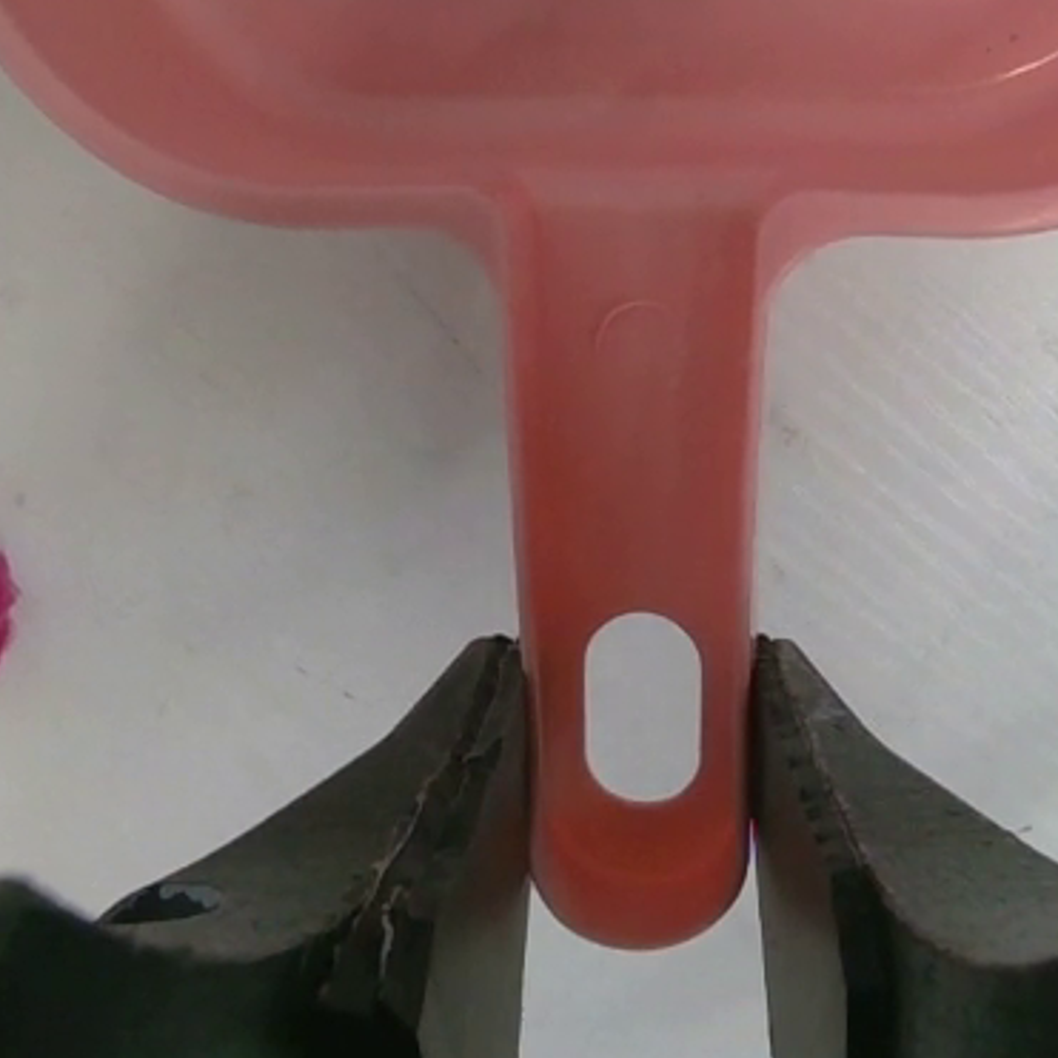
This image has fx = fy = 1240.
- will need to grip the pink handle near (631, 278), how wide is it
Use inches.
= 0.9
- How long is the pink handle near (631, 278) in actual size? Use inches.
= 3.1
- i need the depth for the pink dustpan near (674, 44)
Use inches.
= 5.8
